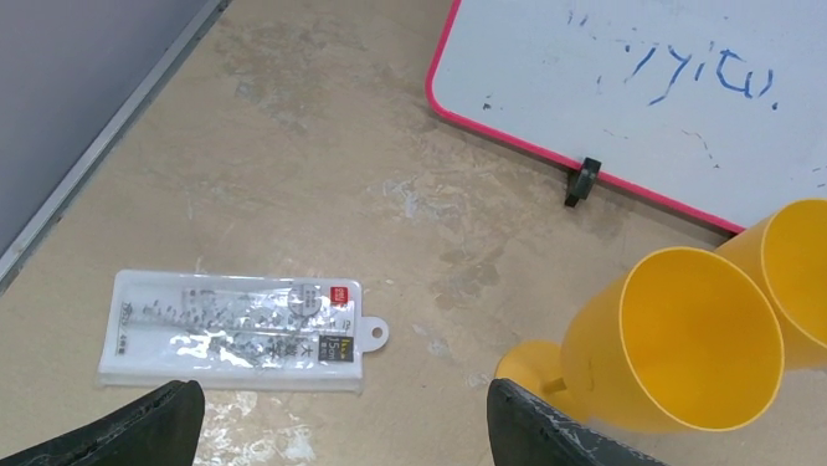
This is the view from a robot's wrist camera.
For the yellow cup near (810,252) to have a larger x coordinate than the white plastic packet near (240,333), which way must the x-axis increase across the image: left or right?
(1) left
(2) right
2
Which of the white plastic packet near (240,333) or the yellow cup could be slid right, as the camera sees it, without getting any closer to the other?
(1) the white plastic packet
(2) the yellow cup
2
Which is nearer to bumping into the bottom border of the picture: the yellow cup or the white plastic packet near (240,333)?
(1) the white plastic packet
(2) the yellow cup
1
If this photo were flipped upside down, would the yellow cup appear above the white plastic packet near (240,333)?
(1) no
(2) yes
1
